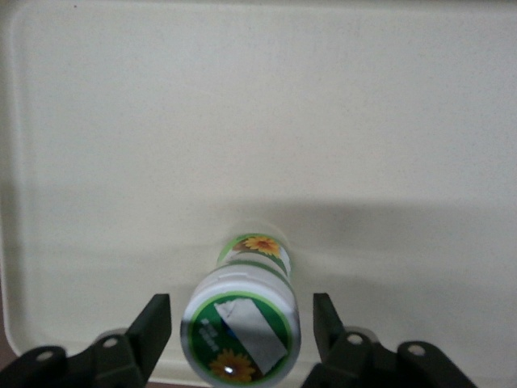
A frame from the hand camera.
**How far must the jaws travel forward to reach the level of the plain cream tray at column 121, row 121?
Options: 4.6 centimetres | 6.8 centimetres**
6.8 centimetres

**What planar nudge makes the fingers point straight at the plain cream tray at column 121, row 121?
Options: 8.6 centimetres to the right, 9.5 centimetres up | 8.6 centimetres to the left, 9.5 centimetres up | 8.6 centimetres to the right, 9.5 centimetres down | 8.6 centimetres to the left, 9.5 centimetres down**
8.6 centimetres to the left, 9.5 centimetres up

